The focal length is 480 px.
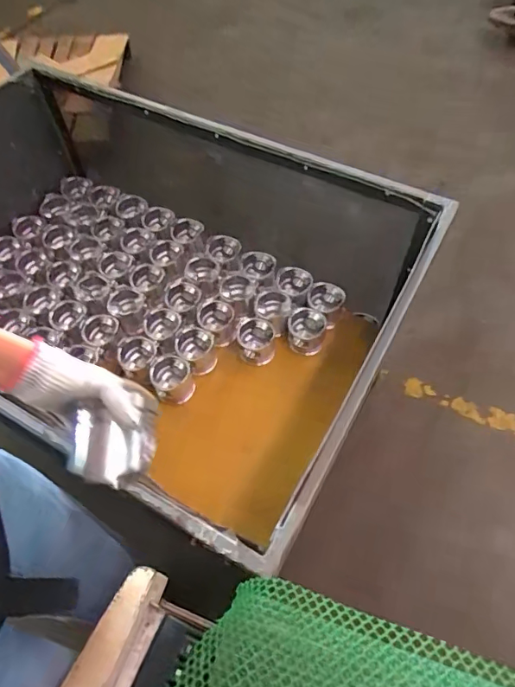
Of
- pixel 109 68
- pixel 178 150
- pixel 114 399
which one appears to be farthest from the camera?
pixel 109 68

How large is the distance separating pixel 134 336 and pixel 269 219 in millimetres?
683

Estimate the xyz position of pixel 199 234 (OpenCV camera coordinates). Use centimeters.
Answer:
(-15.5, -29.1, 129.0)

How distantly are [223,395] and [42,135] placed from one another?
845 mm

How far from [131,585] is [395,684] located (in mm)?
302

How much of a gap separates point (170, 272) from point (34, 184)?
46.1cm

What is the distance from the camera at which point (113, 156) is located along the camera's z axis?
1908 millimetres

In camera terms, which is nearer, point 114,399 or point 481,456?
point 114,399

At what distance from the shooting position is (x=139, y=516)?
0.994 meters

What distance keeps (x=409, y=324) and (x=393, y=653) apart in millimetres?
1338

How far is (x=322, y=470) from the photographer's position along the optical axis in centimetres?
64.4

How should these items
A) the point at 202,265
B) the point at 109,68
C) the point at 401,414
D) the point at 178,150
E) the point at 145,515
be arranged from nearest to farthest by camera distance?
the point at 145,515, the point at 202,265, the point at 401,414, the point at 178,150, the point at 109,68

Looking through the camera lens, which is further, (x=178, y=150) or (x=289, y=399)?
(x=178, y=150)

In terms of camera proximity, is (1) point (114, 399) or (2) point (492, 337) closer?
(1) point (114, 399)

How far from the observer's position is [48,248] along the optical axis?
4.228 ft

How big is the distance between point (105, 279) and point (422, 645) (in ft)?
3.416

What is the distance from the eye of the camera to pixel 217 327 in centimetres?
116.3

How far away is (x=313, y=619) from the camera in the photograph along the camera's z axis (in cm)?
48.9

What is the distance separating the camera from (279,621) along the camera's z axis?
0.488 m

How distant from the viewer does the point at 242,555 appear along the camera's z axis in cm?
60.8

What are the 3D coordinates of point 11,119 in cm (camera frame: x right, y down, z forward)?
(-62.4, -56.7, 122.9)

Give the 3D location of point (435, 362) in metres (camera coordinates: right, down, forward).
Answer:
(0.619, 0.064, 1.679)

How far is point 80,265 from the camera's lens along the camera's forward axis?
1.264 metres
